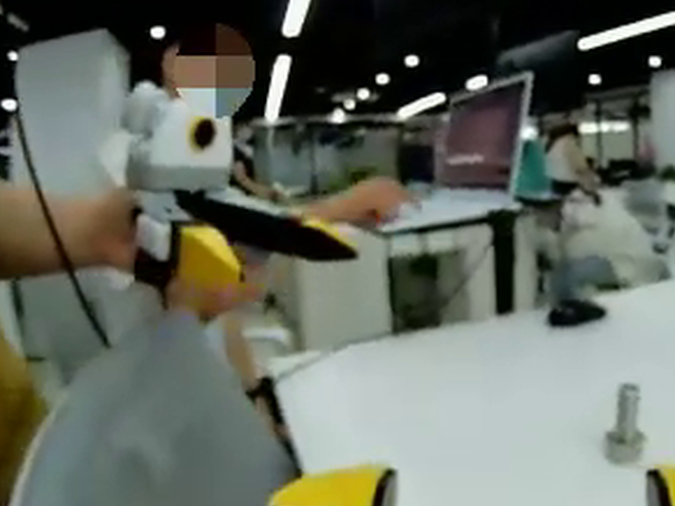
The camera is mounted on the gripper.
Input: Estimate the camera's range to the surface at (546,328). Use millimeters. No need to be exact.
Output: ~693 mm
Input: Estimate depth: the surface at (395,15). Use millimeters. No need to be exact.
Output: ~1186 mm
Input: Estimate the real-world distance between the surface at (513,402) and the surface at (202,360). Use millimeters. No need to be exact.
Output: ~319 mm
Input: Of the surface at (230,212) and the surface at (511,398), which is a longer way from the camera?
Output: The surface at (511,398)
